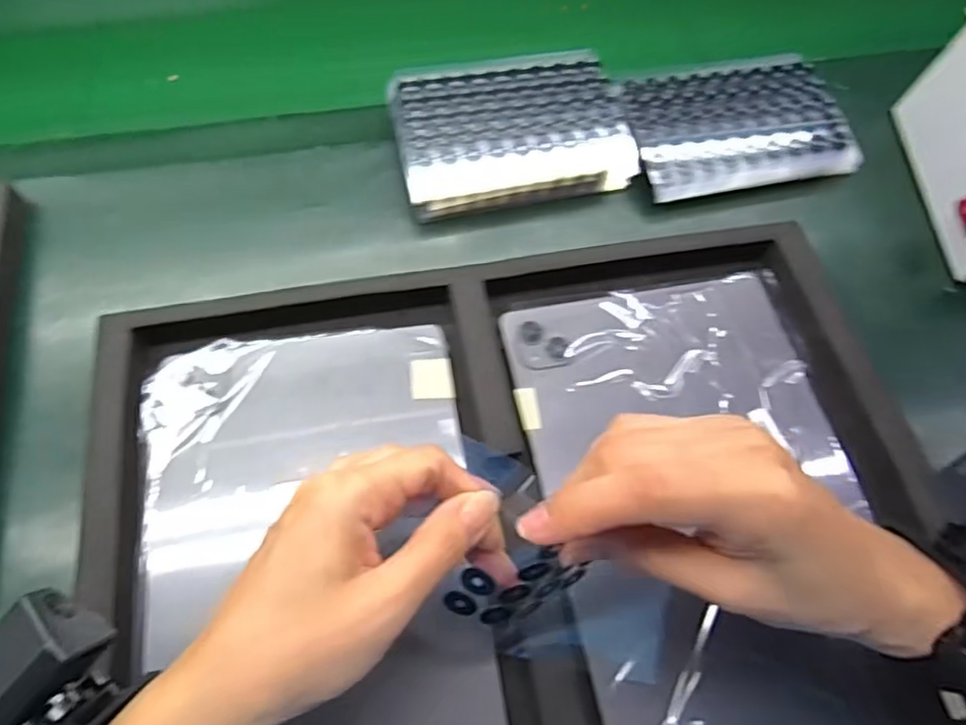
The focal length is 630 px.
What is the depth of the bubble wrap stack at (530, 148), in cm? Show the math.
Edges: (397, 154), (625, 116)
True size: about 16.6 cm
Apparent size = sqrt((625 - 397)^2 + (154 - 116)^2) = 231 px
Depth = focal length * true size / apparent size = 630 * 16.6 / 231 = 45.3 cm
